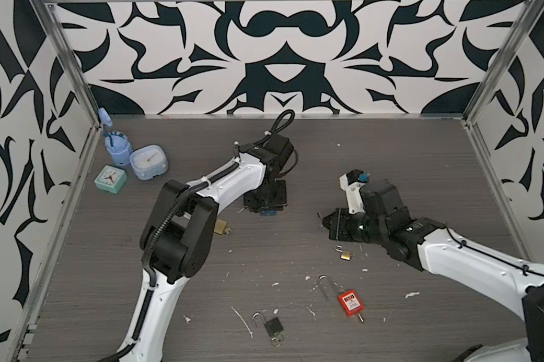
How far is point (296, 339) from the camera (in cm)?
82.6
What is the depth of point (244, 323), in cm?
85.0
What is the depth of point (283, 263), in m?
0.94
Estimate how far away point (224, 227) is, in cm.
98.7
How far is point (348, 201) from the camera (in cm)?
80.9
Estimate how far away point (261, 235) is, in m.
0.99
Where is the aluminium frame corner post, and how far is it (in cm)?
(88, 98), 119.5 cm
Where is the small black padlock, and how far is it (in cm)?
(274, 327), 84.0 cm
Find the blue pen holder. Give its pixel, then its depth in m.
(119, 147), 1.065 m
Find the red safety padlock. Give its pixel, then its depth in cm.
(349, 300), 86.1 cm
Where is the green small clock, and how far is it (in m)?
(109, 178), 1.060 m
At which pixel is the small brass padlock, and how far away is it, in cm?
(345, 254), 94.0 cm
